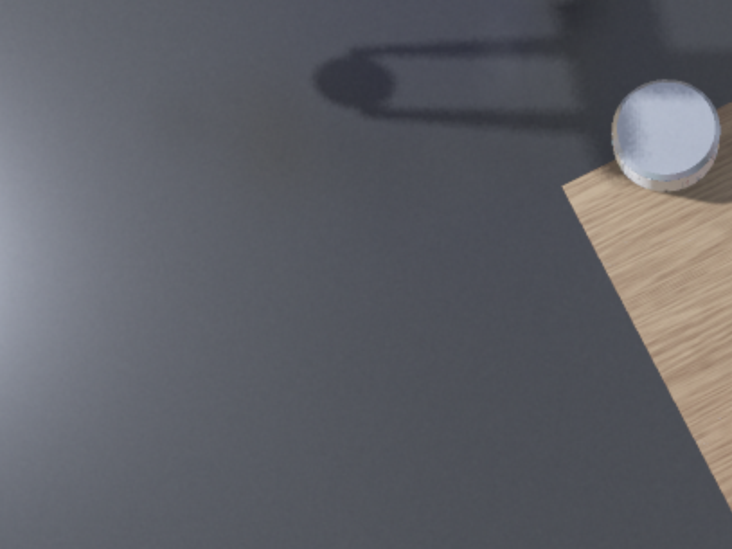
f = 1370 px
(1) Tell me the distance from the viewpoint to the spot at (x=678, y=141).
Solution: 106.1 centimeters
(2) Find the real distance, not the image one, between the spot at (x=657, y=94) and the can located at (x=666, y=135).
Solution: 3.6 centimeters
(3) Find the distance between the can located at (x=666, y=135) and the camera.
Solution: 106.4 centimeters
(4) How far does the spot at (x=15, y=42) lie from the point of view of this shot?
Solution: 124.3 centimeters
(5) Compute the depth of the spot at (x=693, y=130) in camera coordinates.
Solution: 106.1 centimeters
